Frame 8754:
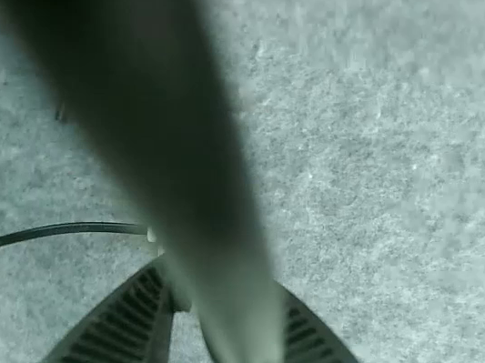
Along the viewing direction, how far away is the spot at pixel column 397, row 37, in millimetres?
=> 204
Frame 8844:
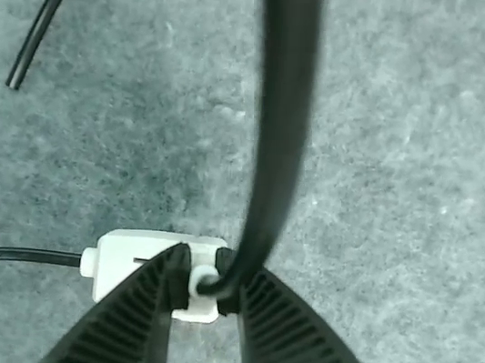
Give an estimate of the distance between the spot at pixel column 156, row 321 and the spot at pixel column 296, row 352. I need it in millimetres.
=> 33
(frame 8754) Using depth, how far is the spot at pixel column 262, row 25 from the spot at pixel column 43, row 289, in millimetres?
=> 187
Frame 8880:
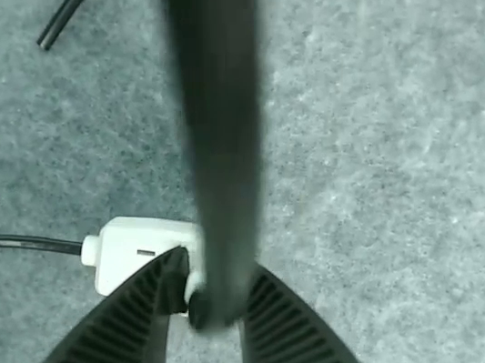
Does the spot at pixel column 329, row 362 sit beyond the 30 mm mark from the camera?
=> yes
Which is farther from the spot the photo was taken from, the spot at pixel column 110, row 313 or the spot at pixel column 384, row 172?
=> spot at pixel column 384, row 172
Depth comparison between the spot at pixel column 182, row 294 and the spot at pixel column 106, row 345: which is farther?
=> spot at pixel column 182, row 294
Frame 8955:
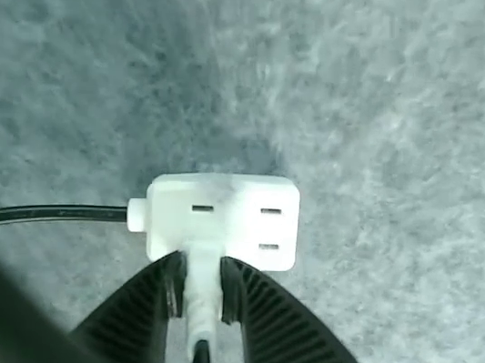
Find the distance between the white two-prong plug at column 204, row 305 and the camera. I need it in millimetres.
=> 110
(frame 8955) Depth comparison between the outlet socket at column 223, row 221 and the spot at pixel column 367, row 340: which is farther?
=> spot at pixel column 367, row 340
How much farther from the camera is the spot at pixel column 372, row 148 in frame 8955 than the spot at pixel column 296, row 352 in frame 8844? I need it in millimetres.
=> 54
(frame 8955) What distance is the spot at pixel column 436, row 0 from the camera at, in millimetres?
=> 130
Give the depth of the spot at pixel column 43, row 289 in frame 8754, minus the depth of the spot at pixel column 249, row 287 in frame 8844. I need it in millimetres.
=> 122
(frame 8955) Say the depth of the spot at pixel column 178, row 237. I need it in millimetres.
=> 131
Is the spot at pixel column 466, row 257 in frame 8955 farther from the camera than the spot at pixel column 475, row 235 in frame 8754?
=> no
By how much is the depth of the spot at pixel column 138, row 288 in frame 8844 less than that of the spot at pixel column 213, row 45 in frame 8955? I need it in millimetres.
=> 29
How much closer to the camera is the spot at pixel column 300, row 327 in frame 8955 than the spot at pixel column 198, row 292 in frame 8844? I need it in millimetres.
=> 22
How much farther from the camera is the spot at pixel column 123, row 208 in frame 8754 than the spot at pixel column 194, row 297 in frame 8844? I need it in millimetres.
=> 104
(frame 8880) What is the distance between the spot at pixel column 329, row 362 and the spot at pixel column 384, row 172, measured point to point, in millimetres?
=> 71
